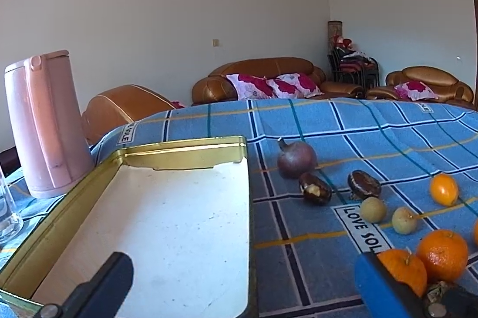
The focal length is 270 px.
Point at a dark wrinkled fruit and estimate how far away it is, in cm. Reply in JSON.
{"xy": [316, 192], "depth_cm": 26.9}
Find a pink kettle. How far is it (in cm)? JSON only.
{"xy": [43, 104], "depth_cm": 26.5}
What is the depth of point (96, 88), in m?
2.082
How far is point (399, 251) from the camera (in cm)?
15.4
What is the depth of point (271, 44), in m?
3.257
